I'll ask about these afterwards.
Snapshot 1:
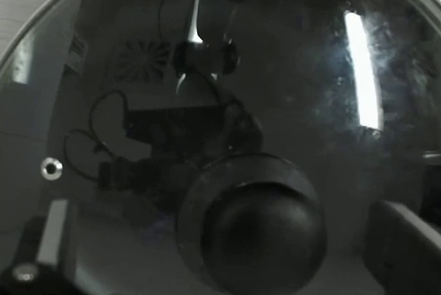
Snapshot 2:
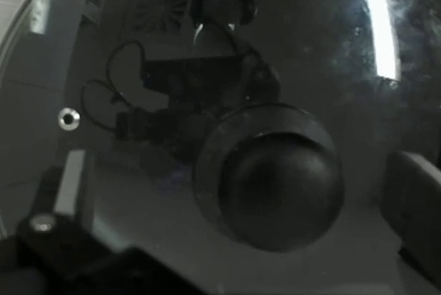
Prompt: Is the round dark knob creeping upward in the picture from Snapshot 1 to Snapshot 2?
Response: yes

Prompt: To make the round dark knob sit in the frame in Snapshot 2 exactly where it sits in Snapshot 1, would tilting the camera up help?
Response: yes

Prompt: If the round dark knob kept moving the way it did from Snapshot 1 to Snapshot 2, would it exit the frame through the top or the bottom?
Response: the top

